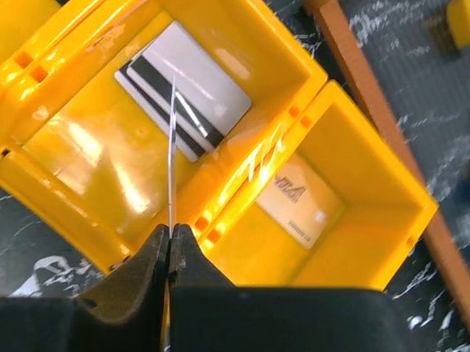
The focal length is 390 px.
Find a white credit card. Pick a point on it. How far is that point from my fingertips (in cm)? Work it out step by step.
Where the fingertips would meet: pixel (170, 232), depth ~ 14.9 cm
White credit card: pixel (212, 104), depth ~ 28.9 cm
Forward = object depth - fingertip depth = 28.9 - 14.9 = 14.0 cm
Right of the fingertips ~ 2.4 cm
Down from the fingertips ~ -7.9 cm
Distance = sqrt(forward**2 + right**2 + down**2) = sqrt(14.0**2 + 2.4**2 + (-7.9)**2) = 16.3 cm
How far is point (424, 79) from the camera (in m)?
0.355
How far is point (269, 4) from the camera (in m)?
0.313
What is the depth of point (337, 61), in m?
0.316
